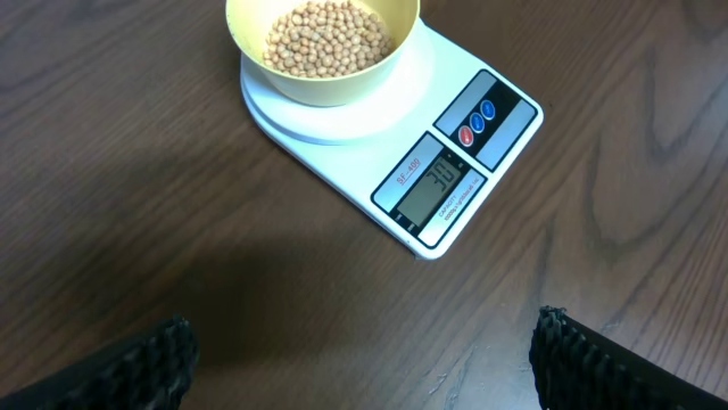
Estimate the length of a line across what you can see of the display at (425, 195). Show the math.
Actual span ≈ 5.0 cm
Opposite edges: (408, 218), (451, 164)
Span in the image = √((451 − 408)² + (218 − 164)²) = 69 px
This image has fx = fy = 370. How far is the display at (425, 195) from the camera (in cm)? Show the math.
Distance from the camera = focal length × actual span / span in the image = 370 × 5.0 / 69 = 26.8 cm
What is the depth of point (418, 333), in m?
0.237
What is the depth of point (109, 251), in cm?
25.4
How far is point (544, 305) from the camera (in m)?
0.244
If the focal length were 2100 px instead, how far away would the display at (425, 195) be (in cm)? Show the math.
Distance from the camera = focal length × actual span / span in the image = 2100 × 5.0 / 69 = 152.2 cm
